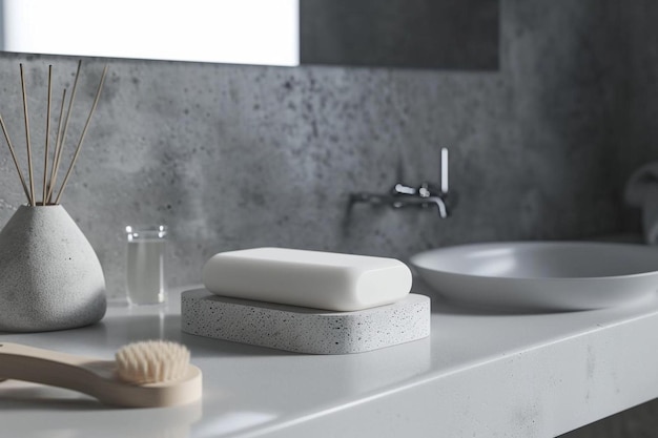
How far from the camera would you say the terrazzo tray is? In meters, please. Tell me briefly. The terrazzo tray sits about 0.807m away.
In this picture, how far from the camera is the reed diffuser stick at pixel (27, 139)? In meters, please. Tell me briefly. Depth: 0.871m.
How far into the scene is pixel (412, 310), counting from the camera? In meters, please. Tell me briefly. It's about 0.838m away.
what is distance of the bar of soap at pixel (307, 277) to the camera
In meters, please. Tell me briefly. The depth is 0.819m.
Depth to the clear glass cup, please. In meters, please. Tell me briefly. 0.950m or so.
